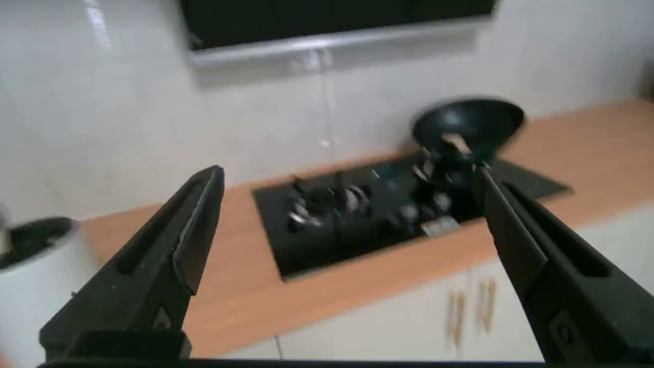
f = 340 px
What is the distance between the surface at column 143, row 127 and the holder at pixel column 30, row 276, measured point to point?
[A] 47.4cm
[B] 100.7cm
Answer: A
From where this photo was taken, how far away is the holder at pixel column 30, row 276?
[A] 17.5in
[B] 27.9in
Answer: A
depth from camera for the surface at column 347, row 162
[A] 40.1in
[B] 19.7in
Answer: A
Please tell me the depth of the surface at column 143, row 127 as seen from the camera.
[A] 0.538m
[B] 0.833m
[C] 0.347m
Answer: B
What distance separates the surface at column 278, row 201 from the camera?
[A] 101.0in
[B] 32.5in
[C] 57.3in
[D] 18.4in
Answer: B
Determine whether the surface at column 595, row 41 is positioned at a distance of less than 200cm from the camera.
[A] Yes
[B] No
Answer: A
